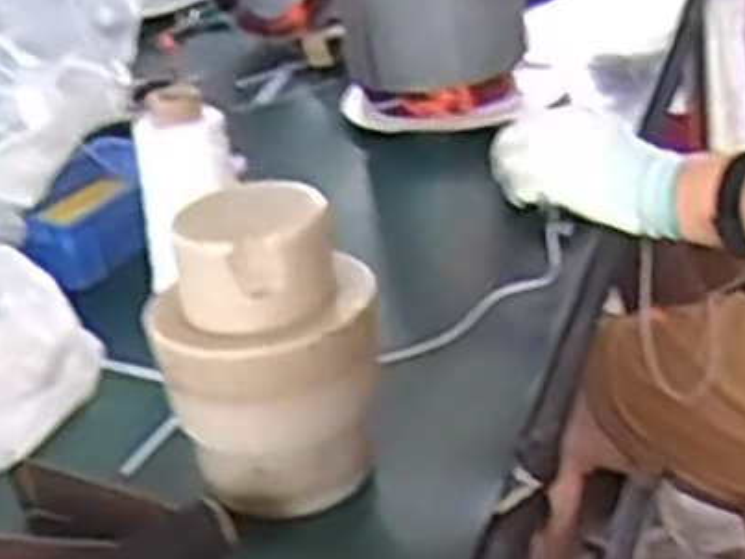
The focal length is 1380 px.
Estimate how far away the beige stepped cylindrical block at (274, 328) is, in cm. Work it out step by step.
Edges: (263, 181), (263, 519)
Actual size: about 16.9 cm
Apparent size = 519 - 181 = 338 px
Depth = focal length * actual size / apparent size = 1380 * 16.9 / 338 = 69.0 cm
